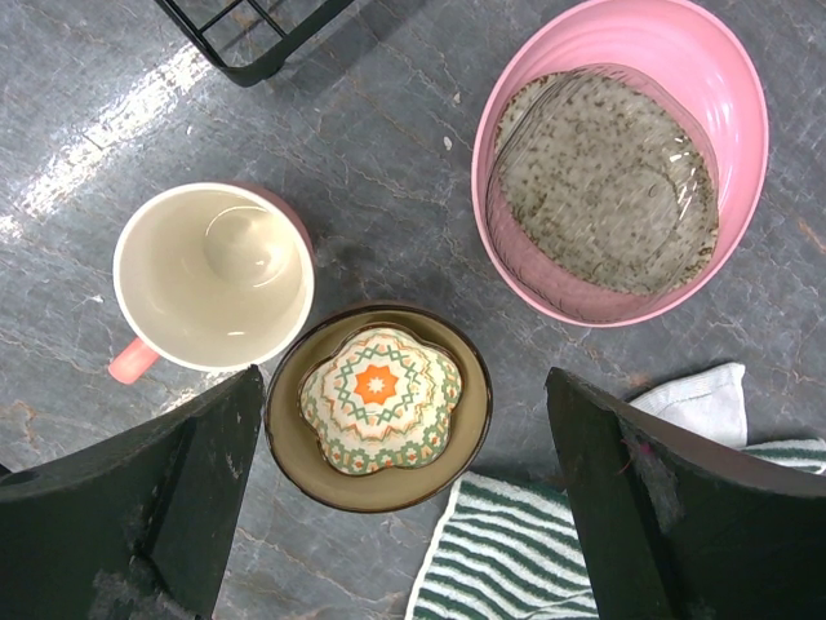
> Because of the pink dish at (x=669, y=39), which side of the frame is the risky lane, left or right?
right
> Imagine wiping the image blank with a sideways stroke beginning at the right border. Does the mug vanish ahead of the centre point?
no
